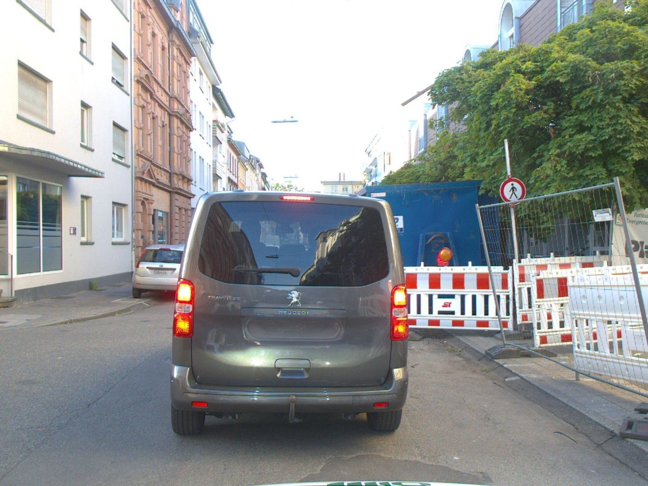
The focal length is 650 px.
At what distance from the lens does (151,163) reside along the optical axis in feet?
92.0

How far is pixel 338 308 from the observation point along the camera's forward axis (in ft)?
15.8

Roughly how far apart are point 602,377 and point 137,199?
74.3 feet

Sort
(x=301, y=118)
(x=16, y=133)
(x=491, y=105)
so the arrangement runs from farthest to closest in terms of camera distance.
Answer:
1. (x=301, y=118)
2. (x=16, y=133)
3. (x=491, y=105)

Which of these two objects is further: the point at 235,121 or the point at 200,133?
the point at 235,121

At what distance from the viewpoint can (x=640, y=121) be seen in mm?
9269

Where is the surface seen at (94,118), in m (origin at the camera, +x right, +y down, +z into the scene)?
(-7.54, -3.88, 21.69)

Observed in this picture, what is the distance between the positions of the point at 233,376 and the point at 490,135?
748cm

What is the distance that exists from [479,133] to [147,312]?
8608mm

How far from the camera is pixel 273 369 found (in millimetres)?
4687

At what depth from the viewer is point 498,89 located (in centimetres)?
1109

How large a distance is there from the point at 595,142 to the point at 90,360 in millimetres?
7630

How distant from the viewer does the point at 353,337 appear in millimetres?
4834

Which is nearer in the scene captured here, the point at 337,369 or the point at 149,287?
the point at 337,369

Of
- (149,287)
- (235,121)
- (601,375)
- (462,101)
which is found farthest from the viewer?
(235,121)

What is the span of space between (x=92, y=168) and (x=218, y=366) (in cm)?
1483

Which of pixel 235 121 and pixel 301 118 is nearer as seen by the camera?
pixel 301 118

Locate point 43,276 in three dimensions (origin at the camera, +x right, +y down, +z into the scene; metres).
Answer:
(-7.36, 0.85, 17.38)

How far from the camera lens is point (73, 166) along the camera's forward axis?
16.7m

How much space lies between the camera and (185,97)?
123 feet

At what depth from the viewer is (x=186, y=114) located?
118ft

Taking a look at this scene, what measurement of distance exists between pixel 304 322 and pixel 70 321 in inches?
392

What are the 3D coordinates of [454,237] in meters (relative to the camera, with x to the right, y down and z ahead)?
(2.47, -0.11, 12.30)
